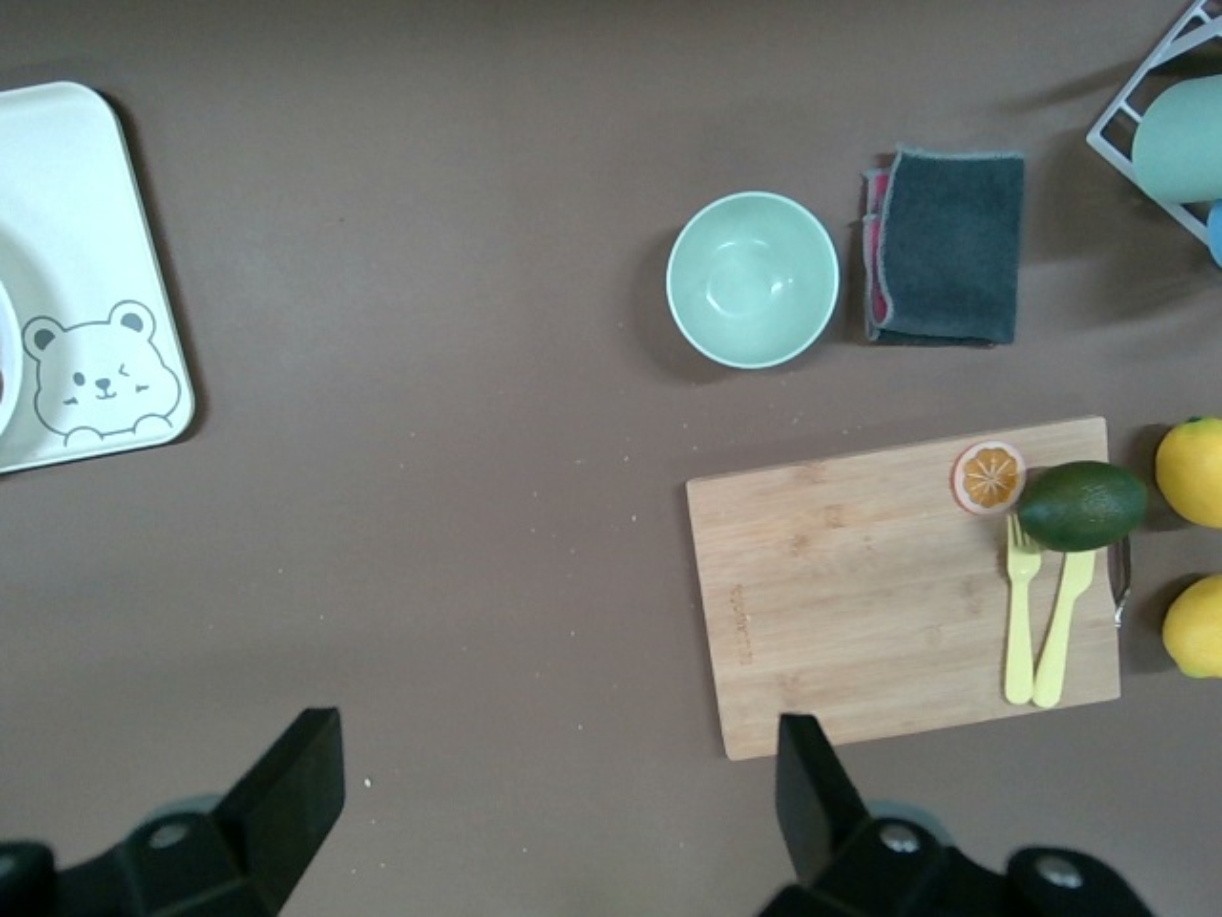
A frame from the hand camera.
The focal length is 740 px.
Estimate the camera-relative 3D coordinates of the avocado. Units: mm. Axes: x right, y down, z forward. (331, 31, 519)
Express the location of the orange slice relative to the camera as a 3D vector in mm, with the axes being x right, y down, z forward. (289, 9, 568)
